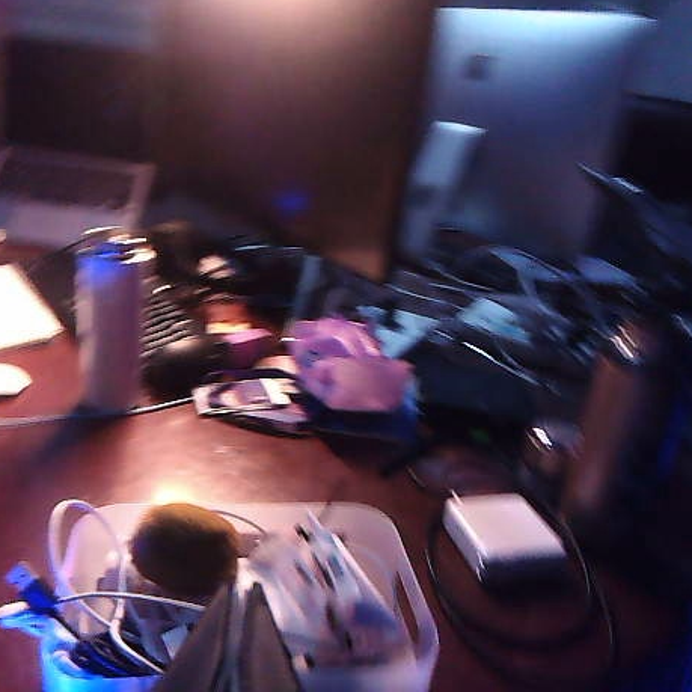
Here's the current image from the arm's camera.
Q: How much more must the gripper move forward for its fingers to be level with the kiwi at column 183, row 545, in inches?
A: 9.2 in
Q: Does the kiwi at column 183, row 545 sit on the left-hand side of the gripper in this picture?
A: Yes
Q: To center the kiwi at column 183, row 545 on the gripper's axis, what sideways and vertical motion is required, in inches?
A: Left by 2.8 in, down by 10.3 in
